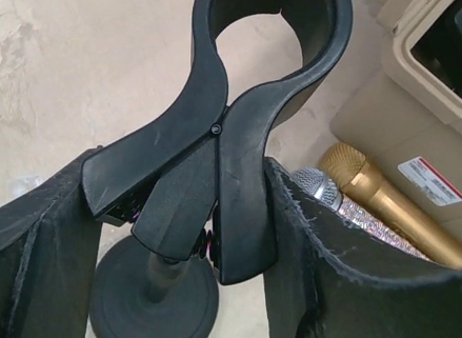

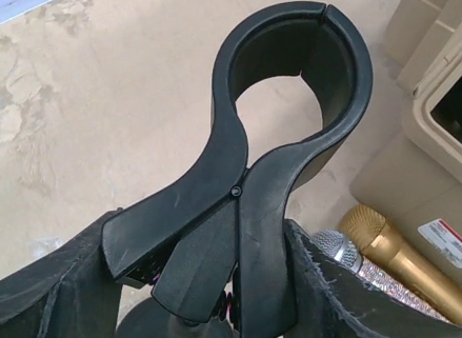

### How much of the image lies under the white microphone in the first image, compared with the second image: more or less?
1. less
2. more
2

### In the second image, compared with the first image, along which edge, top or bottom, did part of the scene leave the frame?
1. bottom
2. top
1

